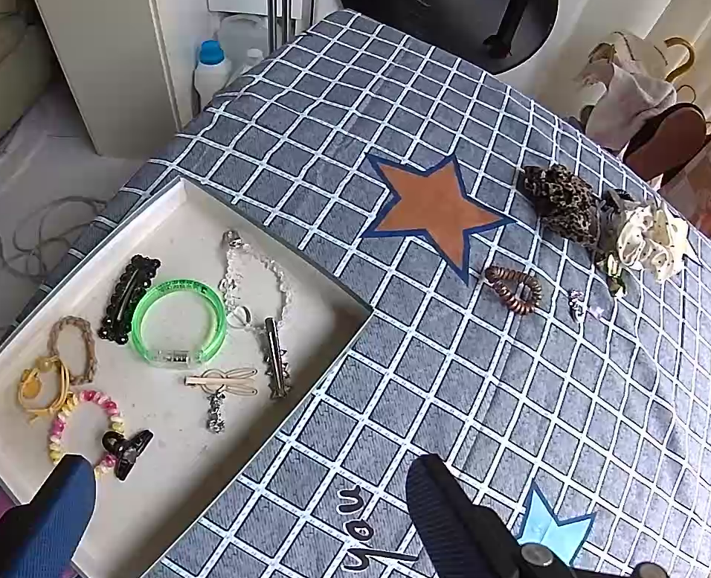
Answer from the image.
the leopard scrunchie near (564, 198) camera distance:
44.8 centimetres.
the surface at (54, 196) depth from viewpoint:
99.2 centimetres.
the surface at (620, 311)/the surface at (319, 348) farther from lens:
The surface at (620, 311).
